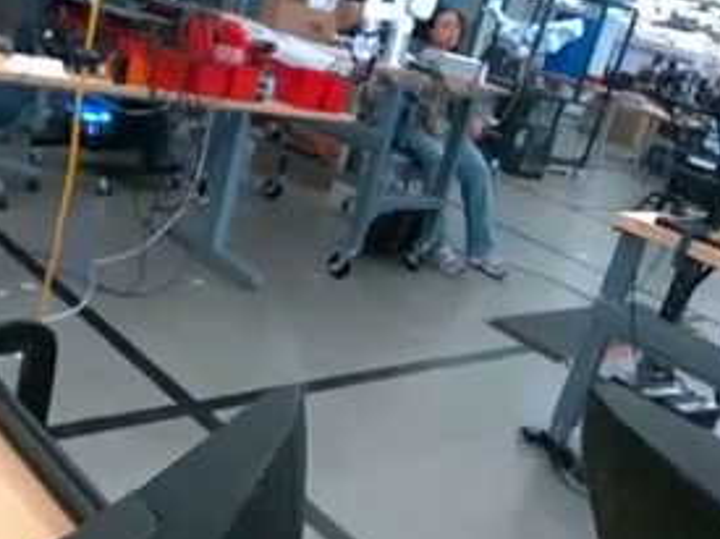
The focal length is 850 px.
Point (401, 459) closer than point (425, 124)?
[A] Yes
[B] No
[A] Yes
Distance of point (433, 252) from the lens?
[A] 4.08 m
[B] 5.83 m
[A] 4.08 m
Need the farther of point (357, 108) and point (467, 480) from the camera.
[A] point (357, 108)
[B] point (467, 480)
[A] point (357, 108)
From where this photo was taken, how far away is point (456, 482)?
[A] 0.79 m
[B] 2.36 m
[C] 1.37 m
[B] 2.36 m
What's the 3D distance point (467, 480) to point (433, 252)?
[A] 1.82 m
[B] 2.87 m
[A] 1.82 m
What's the depth to point (708, 391)?
[A] 8.05 m
[B] 2.87 m
[C] 4.80 m
[B] 2.87 m
